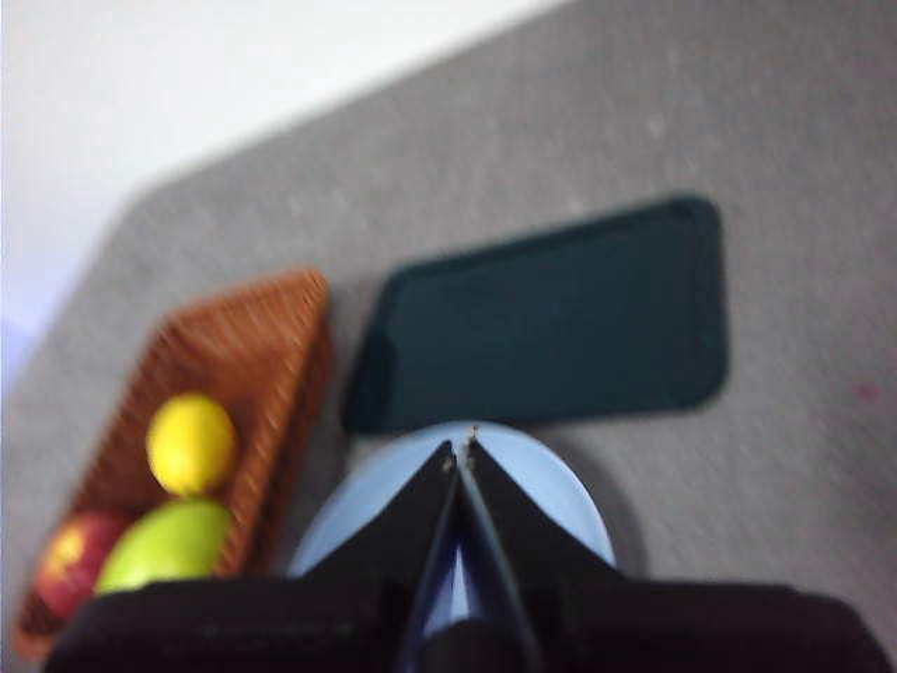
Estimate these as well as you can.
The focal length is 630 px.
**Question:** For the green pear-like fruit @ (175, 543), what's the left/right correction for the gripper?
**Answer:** Left: 173 mm

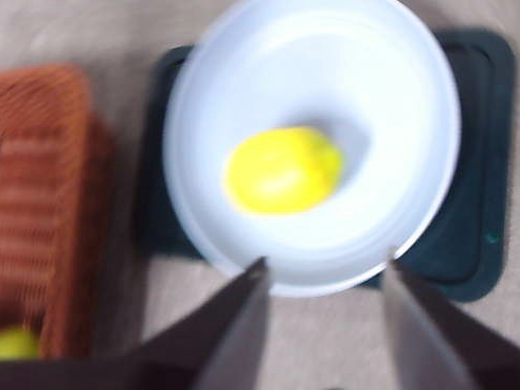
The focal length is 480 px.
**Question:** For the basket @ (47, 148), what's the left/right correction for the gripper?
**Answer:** Left: 240 mm

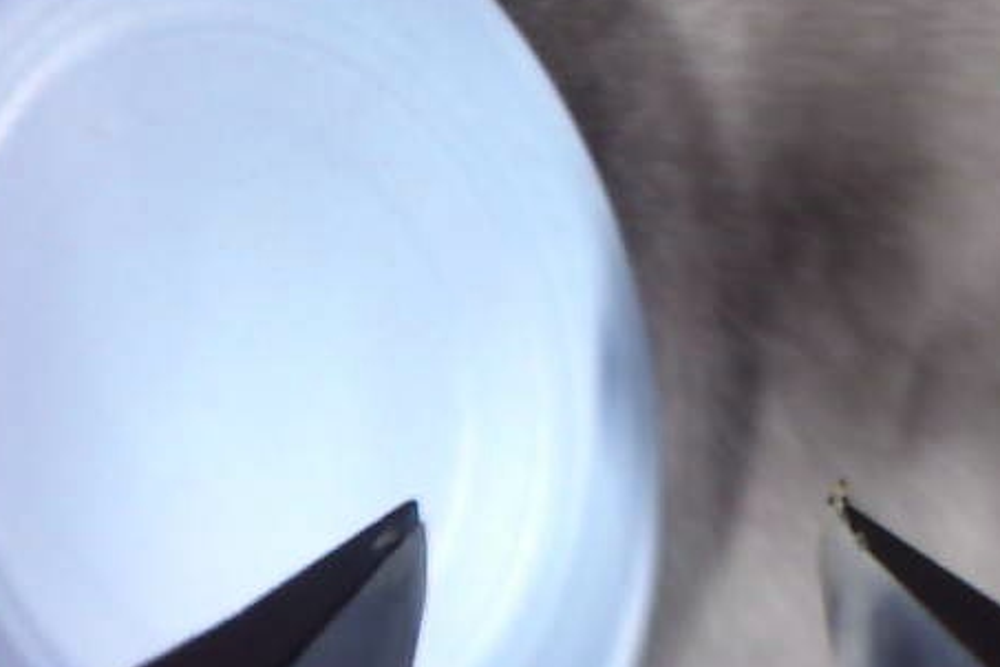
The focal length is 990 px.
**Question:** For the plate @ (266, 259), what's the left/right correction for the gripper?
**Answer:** Left: 70 mm

